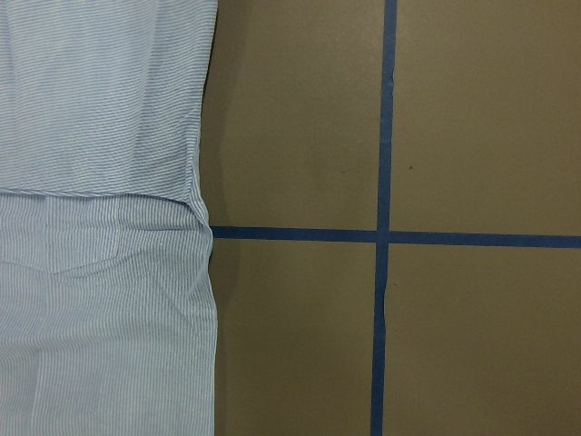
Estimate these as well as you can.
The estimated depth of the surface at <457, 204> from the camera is 34 centimetres.
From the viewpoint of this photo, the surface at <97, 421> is 35 centimetres away.
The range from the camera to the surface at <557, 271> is 33 centimetres.
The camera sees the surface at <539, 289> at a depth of 34 centimetres.
